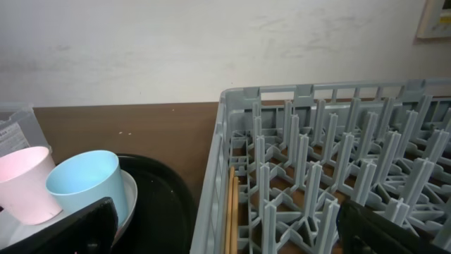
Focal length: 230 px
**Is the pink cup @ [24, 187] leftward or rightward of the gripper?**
Left.

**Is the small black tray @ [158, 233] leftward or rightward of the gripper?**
Left.

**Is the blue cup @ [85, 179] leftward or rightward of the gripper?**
Left.

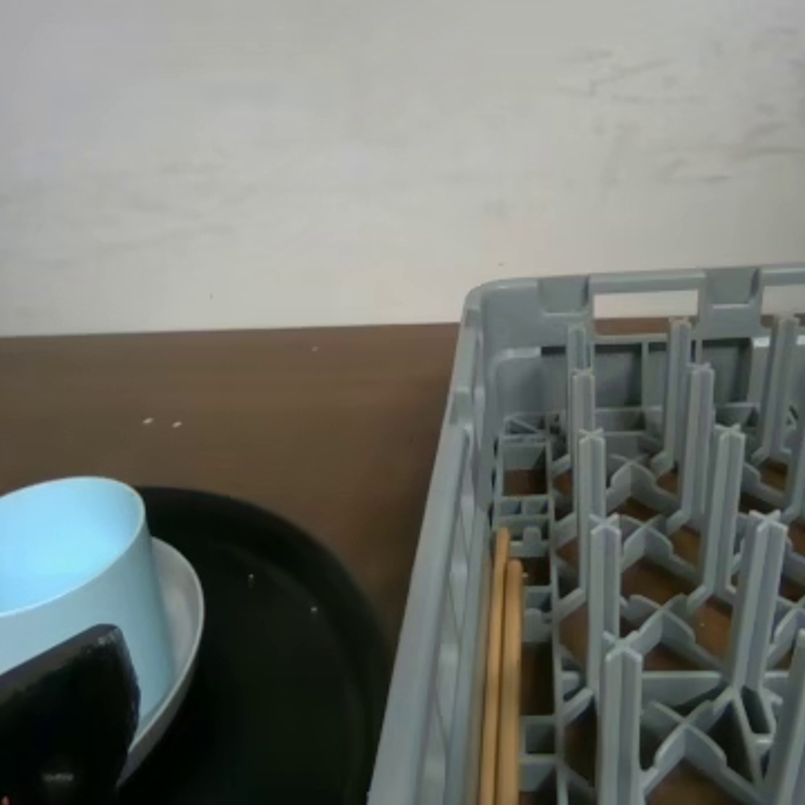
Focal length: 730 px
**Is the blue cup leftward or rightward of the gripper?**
Left.

